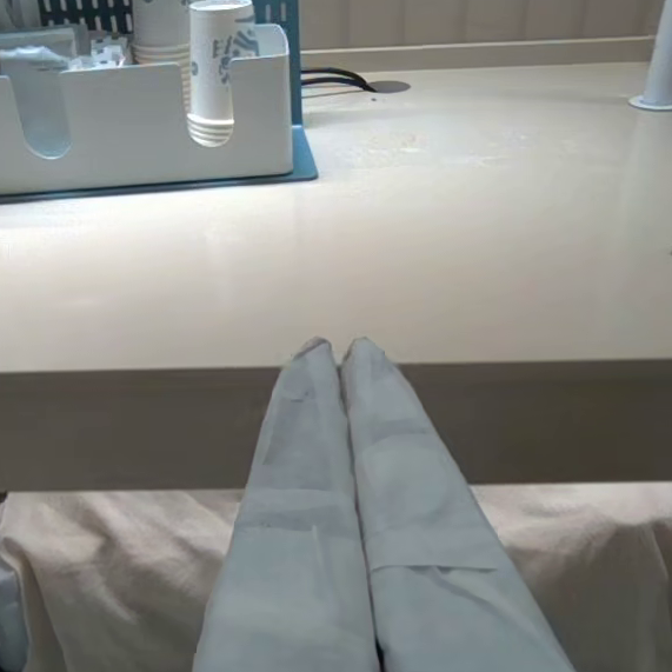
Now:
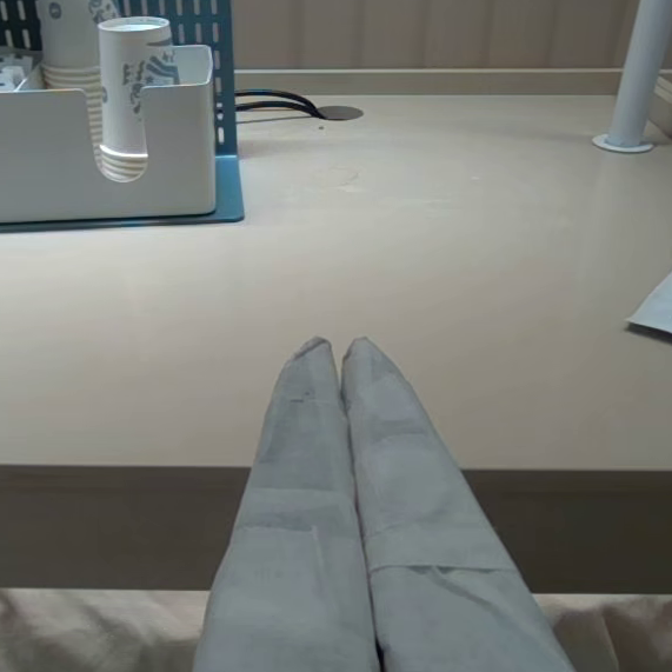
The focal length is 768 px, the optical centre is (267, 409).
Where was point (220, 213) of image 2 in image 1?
[297, 173]
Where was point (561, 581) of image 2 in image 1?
[623, 467]
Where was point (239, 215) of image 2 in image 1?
[313, 175]
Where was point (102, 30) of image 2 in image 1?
[194, 9]
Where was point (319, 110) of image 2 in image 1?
[370, 84]
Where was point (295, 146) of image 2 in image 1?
[355, 115]
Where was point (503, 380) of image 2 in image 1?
[567, 295]
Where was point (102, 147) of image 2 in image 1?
[192, 116]
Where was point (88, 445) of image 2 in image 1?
[219, 352]
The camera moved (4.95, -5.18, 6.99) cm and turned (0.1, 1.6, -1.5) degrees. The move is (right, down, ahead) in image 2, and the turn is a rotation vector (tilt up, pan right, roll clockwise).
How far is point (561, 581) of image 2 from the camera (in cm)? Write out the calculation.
Match in image 1: (623, 467)
Lens distortion: small
With the camera's turn undone = (623, 467) rotated by (-0.1, -1.6, 1.5) degrees = (596, 477)
Shift in y = 477 - 581 = -104 px
Pixels from centre = 477 - 409 = 68 px
Depth = (focal length · move down - pixels from centre · move ahead) / shift = (768 · (-5.18) - 68 · 6.99) / (-104) = (-3978.24 - 475.32) / (-104) = -4453.56 / (-104) = 42.8 cm
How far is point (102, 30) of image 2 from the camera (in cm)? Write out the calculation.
Match in image 1: (194, 9)
Lens distortion: small
With the camera's turn undone = (194, 9) rotated by (-0.1, -1.6, 1.5) degrees = (183, 8)
Shift in x = 183 - 102 = 81 px
Pixels from centre = 183 - 267 = -84 px
Depth = (focal length · move right - pixels from centre · move ahead) / shift = (768 · 4.95 - (-84) · 6.99) / 81 = (3801.6 - (-587.16)) / 81 = 4388.76 / 81 = 54.2 cm
